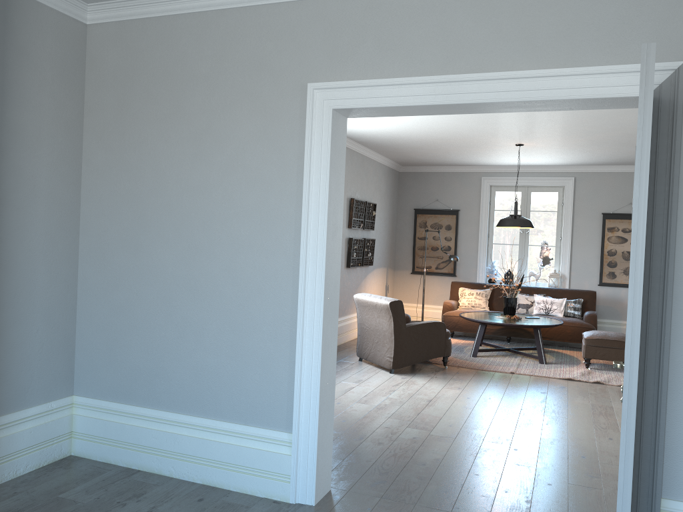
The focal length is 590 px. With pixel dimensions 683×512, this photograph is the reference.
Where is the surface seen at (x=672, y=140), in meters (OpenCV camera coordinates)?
(1.38, -0.47, 2.47)

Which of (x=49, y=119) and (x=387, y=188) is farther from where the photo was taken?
(x=387, y=188)

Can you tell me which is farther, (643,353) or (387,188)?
(387,188)

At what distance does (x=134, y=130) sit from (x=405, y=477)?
2620 millimetres

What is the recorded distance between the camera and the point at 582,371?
21.9 feet

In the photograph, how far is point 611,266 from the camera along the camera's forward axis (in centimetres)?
913

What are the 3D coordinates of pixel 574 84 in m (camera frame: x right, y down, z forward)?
(1.04, -0.75, 2.63)

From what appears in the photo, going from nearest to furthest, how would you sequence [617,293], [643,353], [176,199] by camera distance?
1. [643,353]
2. [176,199]
3. [617,293]

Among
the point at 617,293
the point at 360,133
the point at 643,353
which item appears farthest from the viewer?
the point at 617,293

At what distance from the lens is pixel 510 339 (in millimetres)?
8539

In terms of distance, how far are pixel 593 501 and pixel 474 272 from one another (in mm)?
6755

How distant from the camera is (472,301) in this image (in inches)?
357

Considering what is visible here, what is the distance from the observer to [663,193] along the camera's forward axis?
2.50 metres

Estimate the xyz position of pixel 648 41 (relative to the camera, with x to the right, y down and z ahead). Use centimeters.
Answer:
(132, -91, 254)

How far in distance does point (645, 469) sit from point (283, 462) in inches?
67.6

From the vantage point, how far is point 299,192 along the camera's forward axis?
313cm

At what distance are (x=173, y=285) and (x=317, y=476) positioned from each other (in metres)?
1.34

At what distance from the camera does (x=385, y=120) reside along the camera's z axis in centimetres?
651

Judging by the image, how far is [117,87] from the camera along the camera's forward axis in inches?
140

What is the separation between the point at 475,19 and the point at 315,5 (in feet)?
2.78

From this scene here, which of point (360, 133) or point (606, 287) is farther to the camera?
point (606, 287)

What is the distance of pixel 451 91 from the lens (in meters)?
2.82

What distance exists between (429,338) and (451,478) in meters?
2.97
